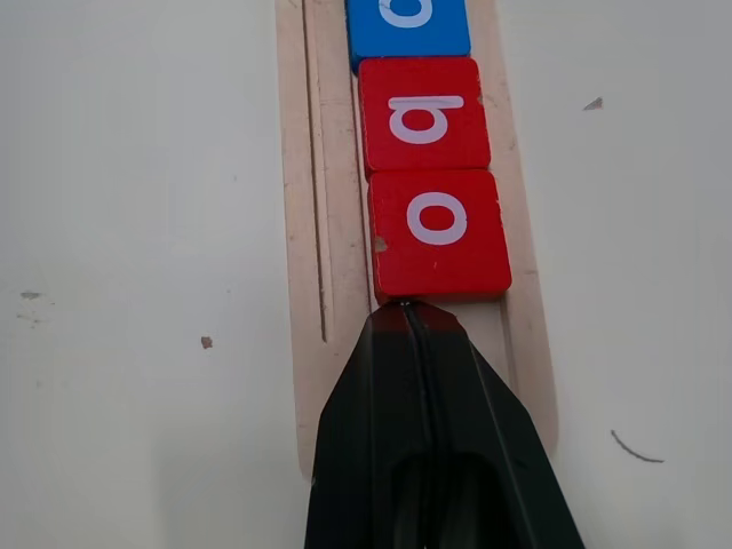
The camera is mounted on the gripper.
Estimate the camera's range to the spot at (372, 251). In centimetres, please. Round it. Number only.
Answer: 9
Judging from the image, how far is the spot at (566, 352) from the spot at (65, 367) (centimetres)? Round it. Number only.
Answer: 11
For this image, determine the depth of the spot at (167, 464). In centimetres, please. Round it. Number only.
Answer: 9
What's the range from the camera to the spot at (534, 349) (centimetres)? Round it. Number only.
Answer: 10
